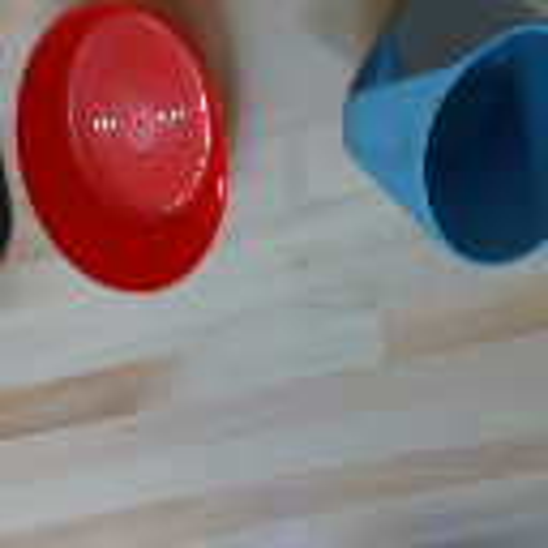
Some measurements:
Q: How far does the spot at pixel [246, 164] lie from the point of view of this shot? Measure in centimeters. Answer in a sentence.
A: Looking through the camera, the spot at pixel [246, 164] is about 33.4 cm away.
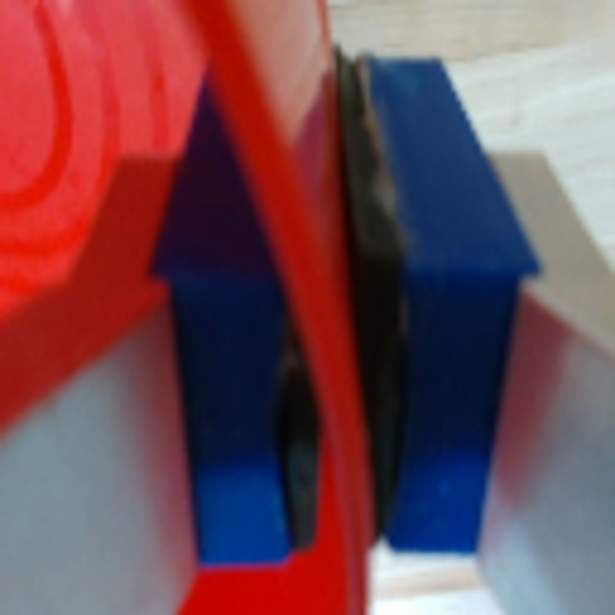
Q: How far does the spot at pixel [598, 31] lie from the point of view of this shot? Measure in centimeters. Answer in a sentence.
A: Looking through the camera, the spot at pixel [598, 31] is about 34.4 cm away.
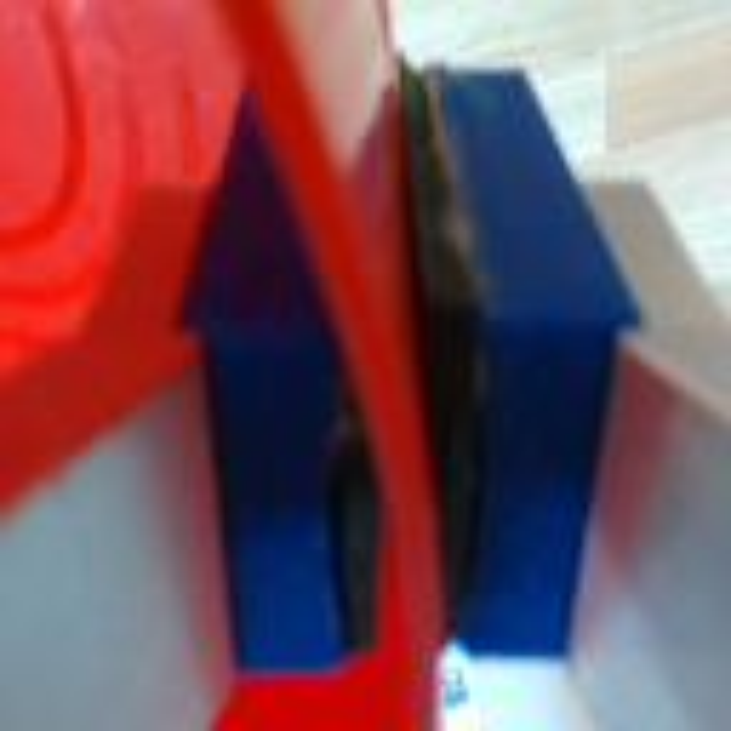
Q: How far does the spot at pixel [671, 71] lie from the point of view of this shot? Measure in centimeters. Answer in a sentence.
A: Looking through the camera, the spot at pixel [671, 71] is about 32.1 cm away.
